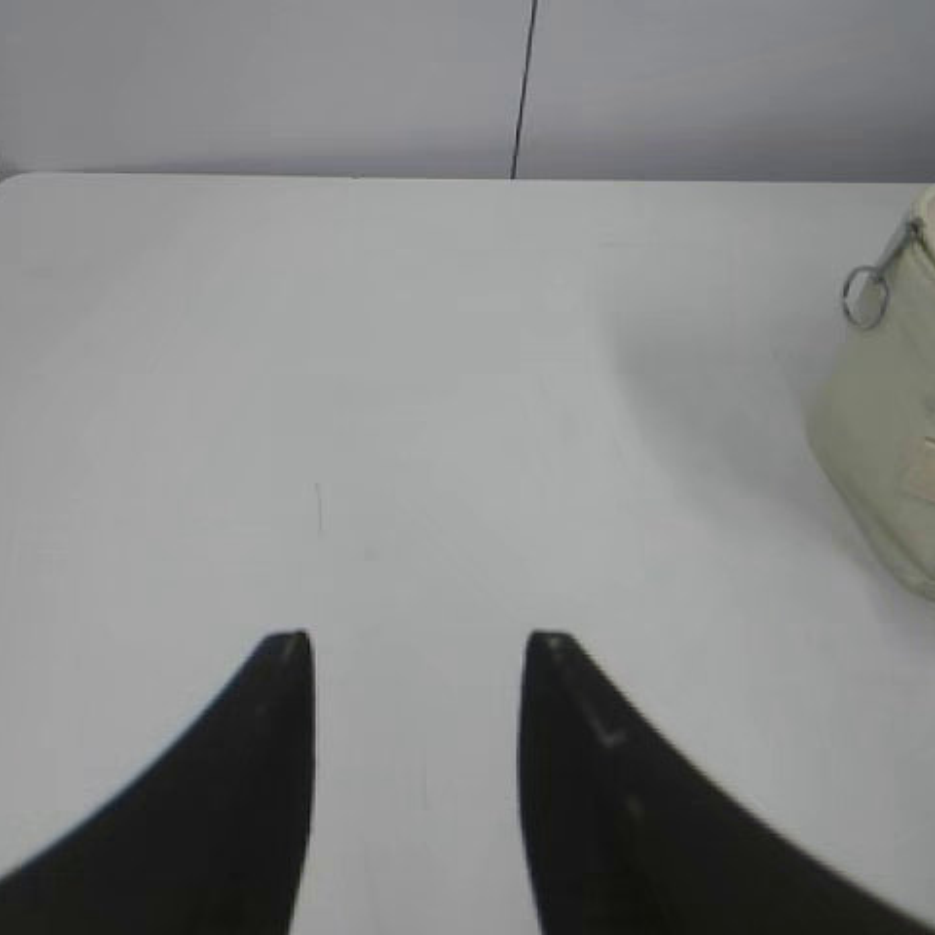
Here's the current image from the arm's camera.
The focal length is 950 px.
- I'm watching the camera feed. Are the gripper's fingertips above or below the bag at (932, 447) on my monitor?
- below
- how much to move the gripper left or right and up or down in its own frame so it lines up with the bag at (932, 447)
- right 19.1 cm; down 5.4 cm
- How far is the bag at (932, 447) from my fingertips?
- 30.5 cm
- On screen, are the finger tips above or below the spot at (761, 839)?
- above
